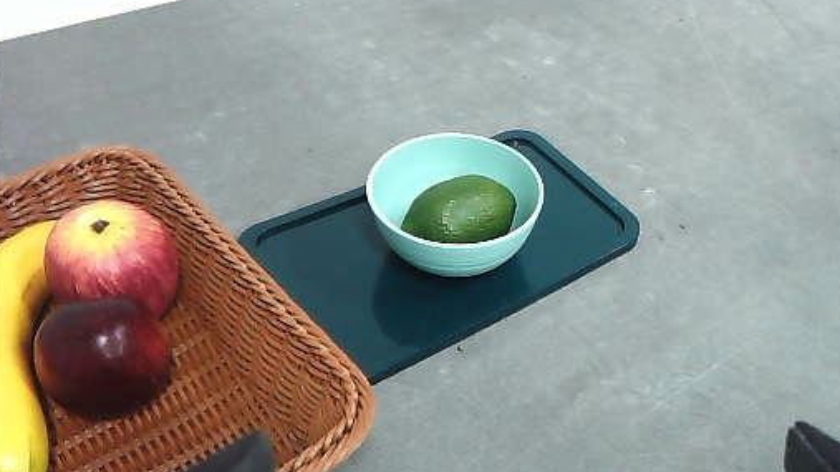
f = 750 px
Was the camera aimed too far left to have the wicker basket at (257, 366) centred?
no
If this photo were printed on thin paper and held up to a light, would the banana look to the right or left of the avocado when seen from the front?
left
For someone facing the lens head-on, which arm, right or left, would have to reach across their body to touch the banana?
left
